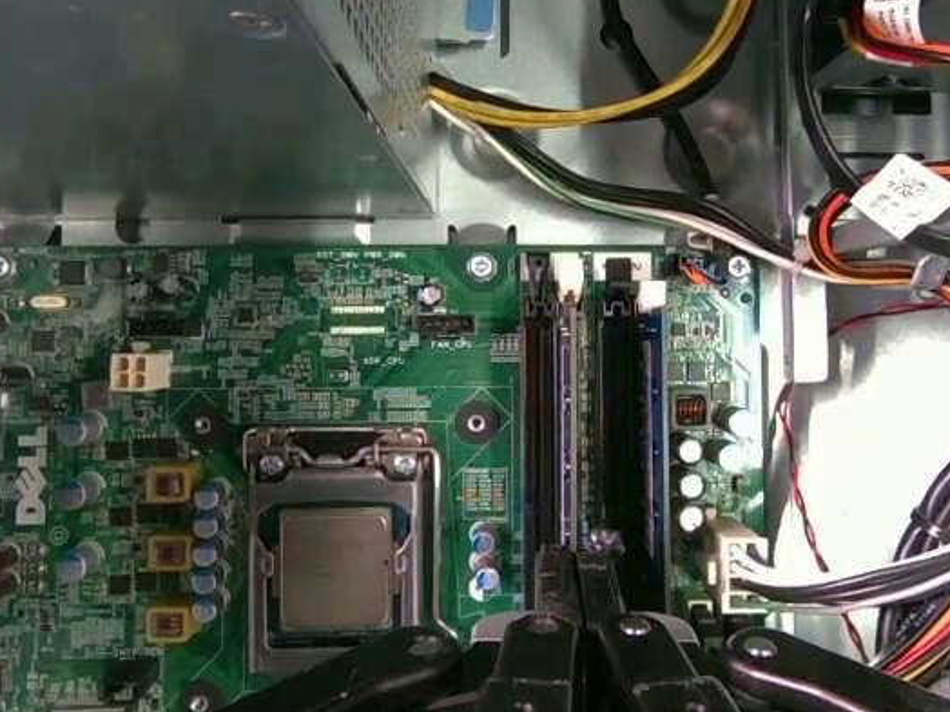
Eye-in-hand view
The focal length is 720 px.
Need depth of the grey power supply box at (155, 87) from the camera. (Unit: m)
0.093 metres

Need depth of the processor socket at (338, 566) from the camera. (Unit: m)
0.191 metres

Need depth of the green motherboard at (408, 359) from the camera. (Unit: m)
0.201 metres

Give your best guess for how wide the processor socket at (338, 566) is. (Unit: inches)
1.2 inches

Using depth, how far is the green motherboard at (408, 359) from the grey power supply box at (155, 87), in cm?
11.7 centimetres

